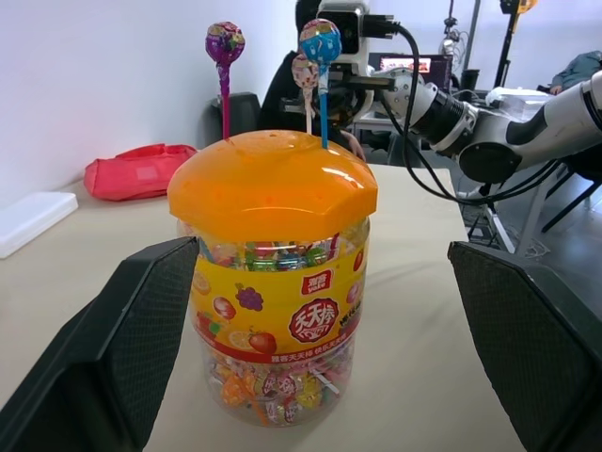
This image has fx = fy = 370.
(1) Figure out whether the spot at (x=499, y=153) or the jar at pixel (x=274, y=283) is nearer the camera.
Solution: jar at pixel (x=274, y=283)
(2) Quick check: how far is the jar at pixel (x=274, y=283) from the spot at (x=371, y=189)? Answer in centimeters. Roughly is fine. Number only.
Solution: 8
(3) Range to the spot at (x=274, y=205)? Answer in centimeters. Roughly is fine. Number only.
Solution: 20
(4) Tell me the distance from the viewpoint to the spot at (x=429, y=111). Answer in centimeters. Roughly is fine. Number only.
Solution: 42
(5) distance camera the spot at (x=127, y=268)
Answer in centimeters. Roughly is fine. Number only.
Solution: 7
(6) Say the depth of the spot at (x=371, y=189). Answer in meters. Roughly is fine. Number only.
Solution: 0.22
